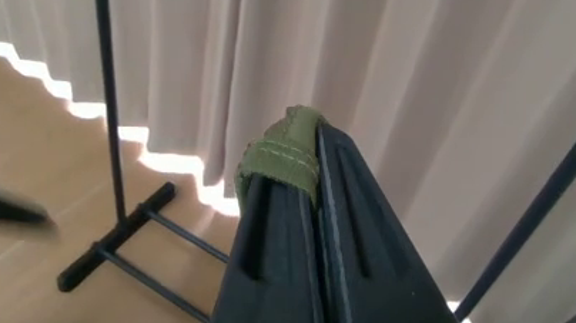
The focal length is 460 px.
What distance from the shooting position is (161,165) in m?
1.24

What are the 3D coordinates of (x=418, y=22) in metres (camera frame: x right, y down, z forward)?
(0.222, -0.239, 0.799)

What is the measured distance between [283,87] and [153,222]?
1.498 feet

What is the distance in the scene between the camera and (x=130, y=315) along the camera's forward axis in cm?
94.6

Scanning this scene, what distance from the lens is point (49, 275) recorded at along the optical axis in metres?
0.98

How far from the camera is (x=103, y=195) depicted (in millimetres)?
1153

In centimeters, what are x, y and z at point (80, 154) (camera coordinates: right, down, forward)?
(-56.0, -1.9, 123.1)

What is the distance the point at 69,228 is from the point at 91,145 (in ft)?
0.91

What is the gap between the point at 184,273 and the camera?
102.8cm

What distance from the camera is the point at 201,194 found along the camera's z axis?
3.947ft

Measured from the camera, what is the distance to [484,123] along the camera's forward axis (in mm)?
880

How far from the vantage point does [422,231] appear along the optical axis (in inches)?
43.89

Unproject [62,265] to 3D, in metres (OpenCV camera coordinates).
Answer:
(-0.497, 0.229, 1.002)

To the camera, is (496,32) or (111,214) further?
(111,214)

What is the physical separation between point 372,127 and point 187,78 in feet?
1.44

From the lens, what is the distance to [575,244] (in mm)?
775

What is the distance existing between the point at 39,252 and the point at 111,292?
0.653 ft

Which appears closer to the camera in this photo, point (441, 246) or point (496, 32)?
point (496, 32)

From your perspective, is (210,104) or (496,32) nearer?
(496,32)

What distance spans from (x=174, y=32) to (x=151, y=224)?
456 mm

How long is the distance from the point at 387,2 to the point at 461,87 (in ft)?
0.68
